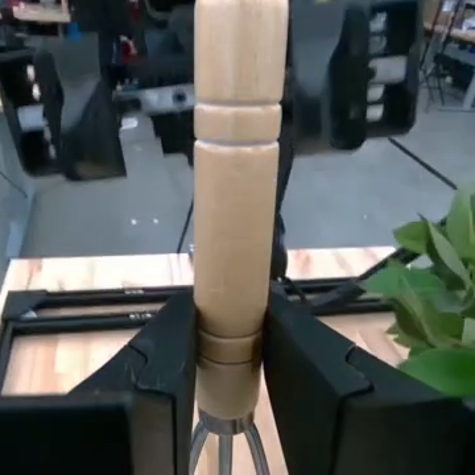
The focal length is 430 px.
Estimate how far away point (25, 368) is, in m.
0.576
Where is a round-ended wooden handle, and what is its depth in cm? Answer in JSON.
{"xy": [242, 25], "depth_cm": 7.2}
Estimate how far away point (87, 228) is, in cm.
239.0
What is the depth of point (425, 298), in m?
0.163
